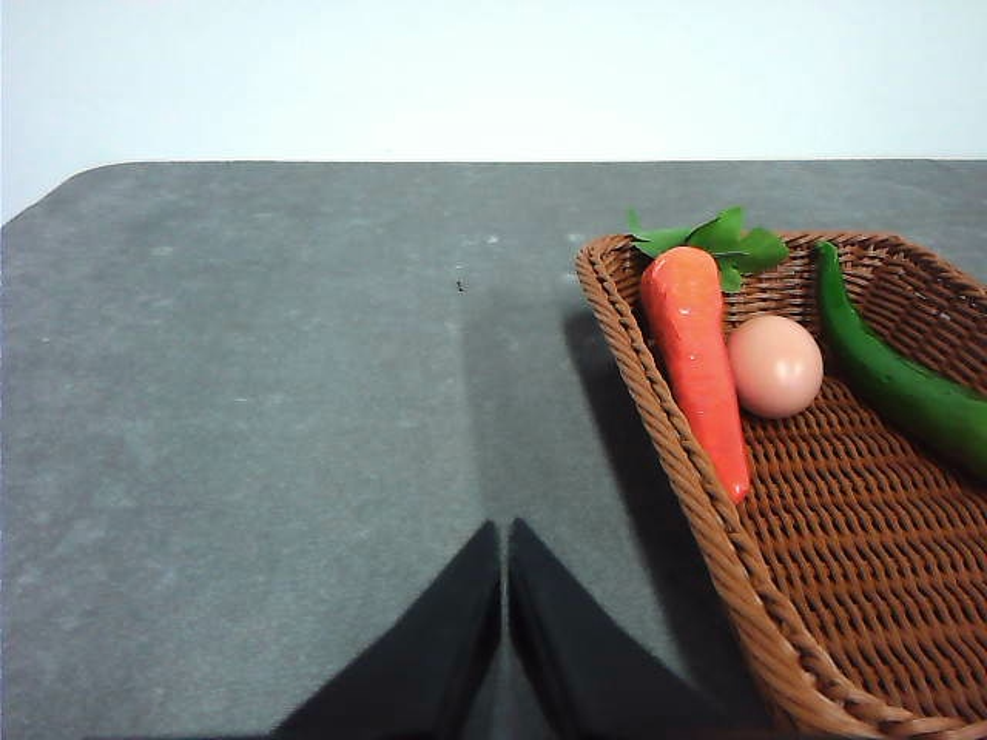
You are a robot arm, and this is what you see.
Given the carrot, is the brown wicker basket @ column 848, row 566 left or right of it in the image? Return JSON.
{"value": "right"}
The spot occupied by the pinkish egg @ column 776, row 361 is where the green vegetable @ column 936, row 409 needs to end up; what move in the camera's left/right, up/down and forward/back directions gets it there? Answer in mm. Count right and up and forward as positive. Return JSON.
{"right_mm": -64, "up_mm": 21, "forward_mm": 13}
As seen in the frame, should the pinkish egg be carried up or down to reach the brown wicker basket @ column 848, row 566? Return JSON.
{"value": "down"}
Quick check: is the pinkish egg narrow enough for fingers that open to 30 mm? Return JSON.
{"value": false}
in the photo, does the brown wicker basket @ column 848, row 566 have to go down or up to get to the carrot? Return JSON.
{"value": "up"}
